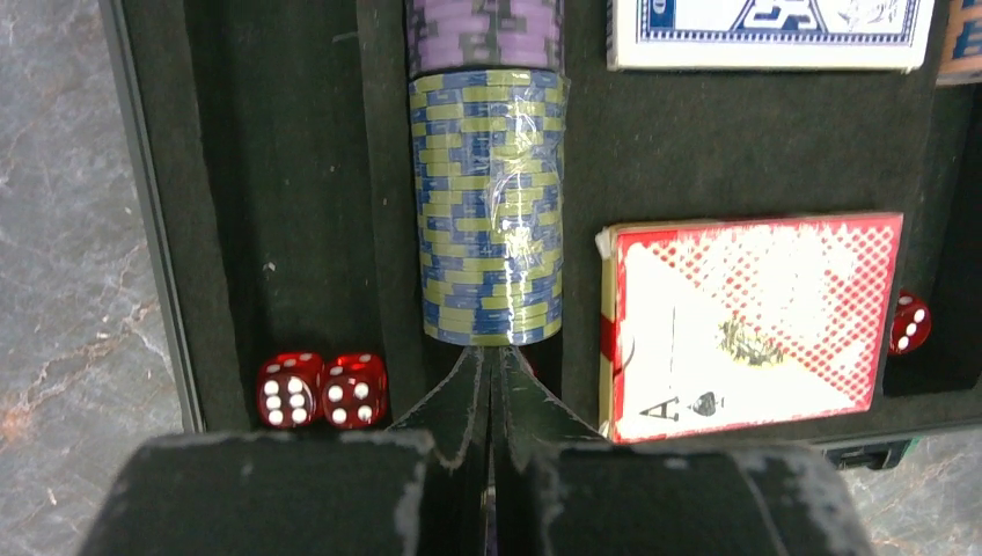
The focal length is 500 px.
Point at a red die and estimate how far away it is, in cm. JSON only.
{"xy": [291, 373], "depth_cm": 14.7}
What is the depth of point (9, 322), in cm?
18.3
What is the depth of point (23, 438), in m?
0.20
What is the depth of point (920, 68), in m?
0.14
